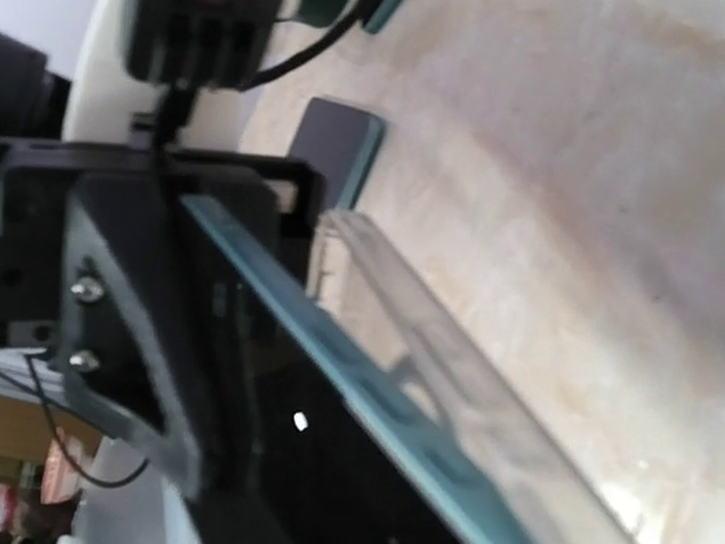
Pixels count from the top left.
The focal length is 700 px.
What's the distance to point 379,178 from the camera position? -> About 0.409 metres.
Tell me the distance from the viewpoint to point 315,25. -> About 0.583 metres.
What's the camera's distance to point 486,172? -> About 0.313 metres.
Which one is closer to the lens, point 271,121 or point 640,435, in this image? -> Point 640,435.
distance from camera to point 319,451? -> About 0.095 metres.
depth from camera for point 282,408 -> About 0.107 metres.
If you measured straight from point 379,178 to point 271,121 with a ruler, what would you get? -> About 0.264 metres.
